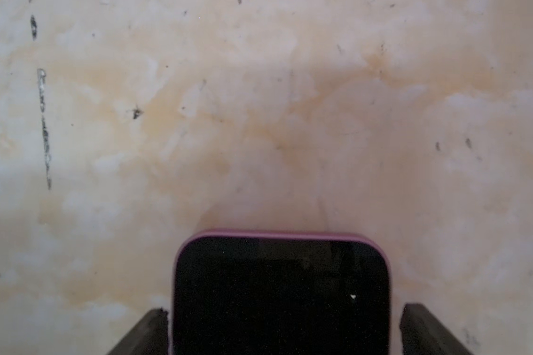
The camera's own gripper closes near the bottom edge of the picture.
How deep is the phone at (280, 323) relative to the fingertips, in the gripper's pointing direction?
0.7 cm
